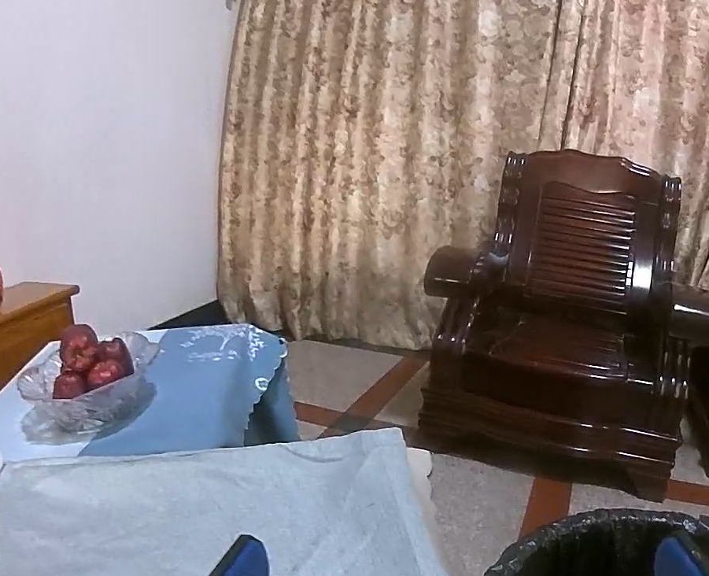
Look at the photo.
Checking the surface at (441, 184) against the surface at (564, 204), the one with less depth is the surface at (564, 204).
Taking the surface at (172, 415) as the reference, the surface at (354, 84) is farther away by 147 cm.
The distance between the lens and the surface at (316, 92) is 227 cm.
